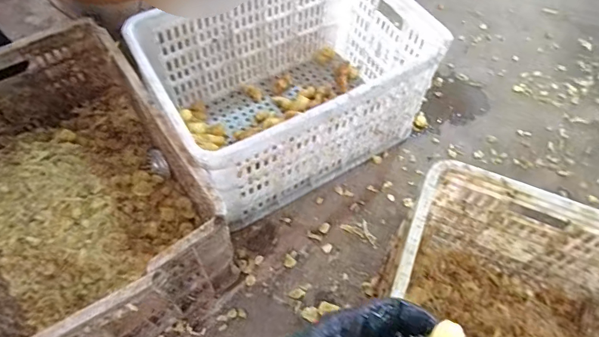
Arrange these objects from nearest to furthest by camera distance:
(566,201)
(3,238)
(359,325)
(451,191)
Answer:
(359,325)
(566,201)
(451,191)
(3,238)

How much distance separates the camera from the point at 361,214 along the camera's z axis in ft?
2.854

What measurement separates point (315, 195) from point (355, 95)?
27.8 centimetres

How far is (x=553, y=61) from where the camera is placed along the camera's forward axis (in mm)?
1102

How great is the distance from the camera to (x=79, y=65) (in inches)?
32.44

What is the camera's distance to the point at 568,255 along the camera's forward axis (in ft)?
2.167

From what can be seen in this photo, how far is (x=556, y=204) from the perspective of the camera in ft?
1.903

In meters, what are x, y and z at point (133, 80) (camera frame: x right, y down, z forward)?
(-0.275, -0.146, 0.690)

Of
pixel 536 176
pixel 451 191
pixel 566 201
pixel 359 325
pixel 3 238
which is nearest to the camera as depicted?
pixel 359 325

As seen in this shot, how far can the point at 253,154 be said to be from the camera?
26.21 inches

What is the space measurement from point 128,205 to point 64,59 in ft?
0.995

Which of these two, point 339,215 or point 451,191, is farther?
point 339,215

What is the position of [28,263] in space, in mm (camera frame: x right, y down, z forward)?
(-447, 155, 707)

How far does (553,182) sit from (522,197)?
0.397 metres

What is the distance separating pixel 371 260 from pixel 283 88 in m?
0.462

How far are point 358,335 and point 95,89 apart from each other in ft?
2.656

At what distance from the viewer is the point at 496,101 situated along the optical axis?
1.036m

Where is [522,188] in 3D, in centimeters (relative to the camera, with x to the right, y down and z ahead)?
(31.7, 2.8, 59.2)

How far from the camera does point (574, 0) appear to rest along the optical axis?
4.004ft

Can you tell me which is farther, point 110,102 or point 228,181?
point 110,102

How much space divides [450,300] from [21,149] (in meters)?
0.859

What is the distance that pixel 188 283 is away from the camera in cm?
67.8

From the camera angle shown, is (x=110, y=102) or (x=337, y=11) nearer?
(x=110, y=102)
